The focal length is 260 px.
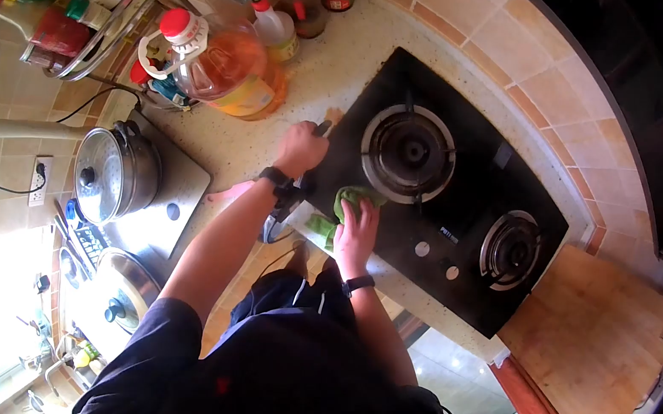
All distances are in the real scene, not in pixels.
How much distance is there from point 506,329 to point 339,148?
0.882 metres

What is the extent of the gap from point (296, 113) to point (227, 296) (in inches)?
48.69

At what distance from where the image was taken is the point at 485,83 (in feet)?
1.704

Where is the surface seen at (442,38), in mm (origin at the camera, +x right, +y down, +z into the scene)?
(289, -419, 515)

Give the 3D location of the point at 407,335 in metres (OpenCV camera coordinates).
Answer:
(0.459, 0.755, 1.369)

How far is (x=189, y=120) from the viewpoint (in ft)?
1.877

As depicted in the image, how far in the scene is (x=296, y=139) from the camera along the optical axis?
0.442 metres

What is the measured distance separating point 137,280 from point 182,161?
0.331m

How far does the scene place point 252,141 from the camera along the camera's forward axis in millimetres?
580

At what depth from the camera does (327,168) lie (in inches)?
40.56

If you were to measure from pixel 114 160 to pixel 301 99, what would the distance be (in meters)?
0.475

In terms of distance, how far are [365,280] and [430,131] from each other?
1.131 ft

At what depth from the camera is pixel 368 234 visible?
0.543 meters

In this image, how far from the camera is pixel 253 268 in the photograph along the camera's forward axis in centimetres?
136.5

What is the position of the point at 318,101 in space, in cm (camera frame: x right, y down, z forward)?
(-2.8, -24.1, 56.5)

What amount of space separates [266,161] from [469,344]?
2.542 feet

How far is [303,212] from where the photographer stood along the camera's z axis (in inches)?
23.45

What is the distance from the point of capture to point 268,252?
4.467ft
